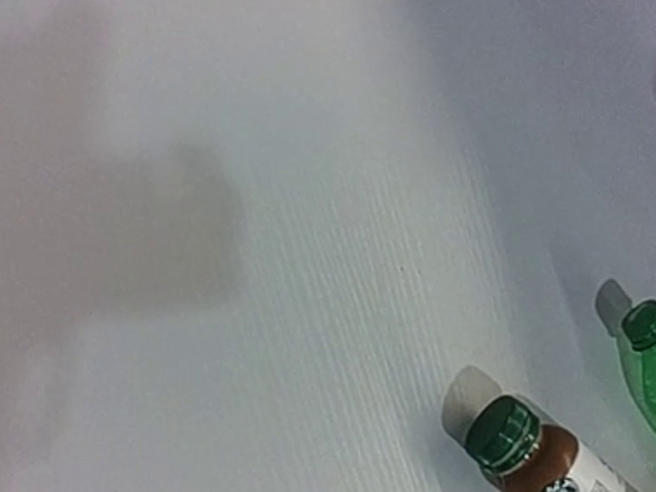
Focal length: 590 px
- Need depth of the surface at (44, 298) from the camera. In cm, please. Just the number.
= 28.7
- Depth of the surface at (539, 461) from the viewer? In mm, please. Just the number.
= 281
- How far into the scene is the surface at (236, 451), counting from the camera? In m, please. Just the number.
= 0.291
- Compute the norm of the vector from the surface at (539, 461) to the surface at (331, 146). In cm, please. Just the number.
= 21.5
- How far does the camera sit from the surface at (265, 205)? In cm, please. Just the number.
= 33.0
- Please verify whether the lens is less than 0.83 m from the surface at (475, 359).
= Yes.
